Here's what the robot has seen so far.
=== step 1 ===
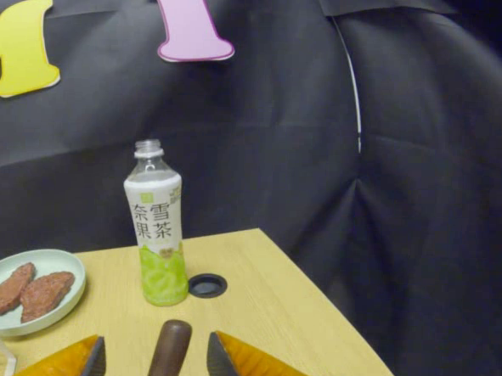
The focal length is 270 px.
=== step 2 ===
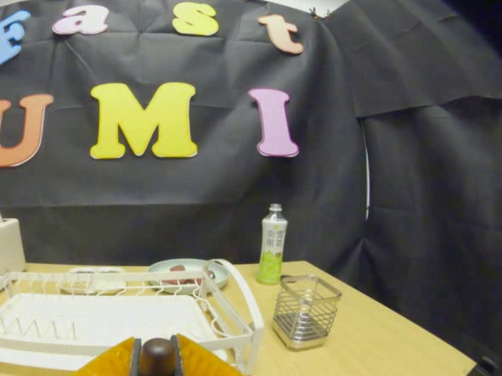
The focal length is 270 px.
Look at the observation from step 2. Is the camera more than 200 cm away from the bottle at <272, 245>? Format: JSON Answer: {"value": false}
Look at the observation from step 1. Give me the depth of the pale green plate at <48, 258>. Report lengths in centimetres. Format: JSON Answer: {"value_cm": 34.3}
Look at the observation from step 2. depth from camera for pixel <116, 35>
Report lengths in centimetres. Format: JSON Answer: {"value_cm": 80.4}
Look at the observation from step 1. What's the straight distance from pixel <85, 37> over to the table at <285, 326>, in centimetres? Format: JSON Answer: {"value_cm": 66.5}
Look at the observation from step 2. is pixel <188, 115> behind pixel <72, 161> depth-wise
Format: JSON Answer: {"value": true}
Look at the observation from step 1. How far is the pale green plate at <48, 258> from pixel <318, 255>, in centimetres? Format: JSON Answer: {"value_cm": 68.5}
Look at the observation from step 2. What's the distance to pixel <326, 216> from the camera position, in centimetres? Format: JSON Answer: {"value_cm": 105.0}
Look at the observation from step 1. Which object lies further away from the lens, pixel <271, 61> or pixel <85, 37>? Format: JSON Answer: {"value": "pixel <271, 61>"}
